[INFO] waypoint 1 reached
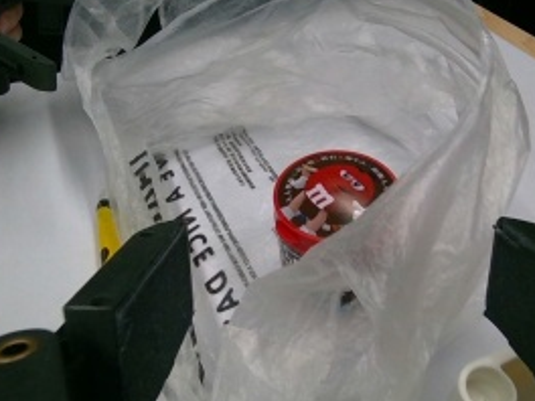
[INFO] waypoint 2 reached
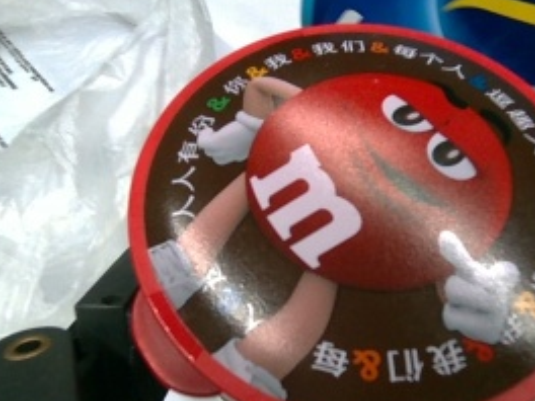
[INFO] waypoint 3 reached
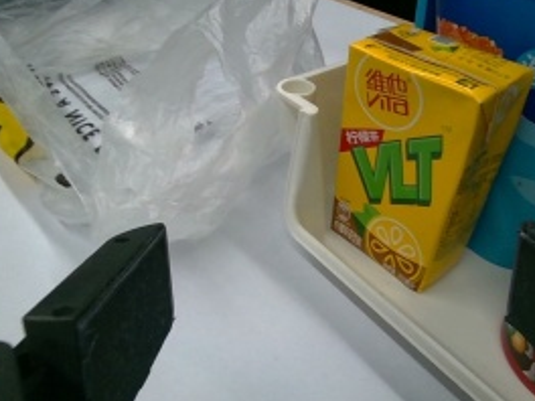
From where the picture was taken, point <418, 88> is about 0.167 meters away.
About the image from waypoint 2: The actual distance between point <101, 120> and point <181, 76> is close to 0.053 meters.
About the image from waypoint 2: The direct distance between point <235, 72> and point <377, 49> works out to 0.020 meters.
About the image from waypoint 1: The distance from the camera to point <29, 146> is 0.386 meters.
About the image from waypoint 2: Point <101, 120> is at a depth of 0.212 meters.
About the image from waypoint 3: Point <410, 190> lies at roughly 0.194 meters from the camera.
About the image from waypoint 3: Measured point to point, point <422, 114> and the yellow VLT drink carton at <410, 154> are 0.020 meters apart.
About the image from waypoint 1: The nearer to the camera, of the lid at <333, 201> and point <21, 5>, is the lid at <333, 201>.
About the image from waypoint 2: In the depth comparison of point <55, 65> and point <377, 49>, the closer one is point <377, 49>.
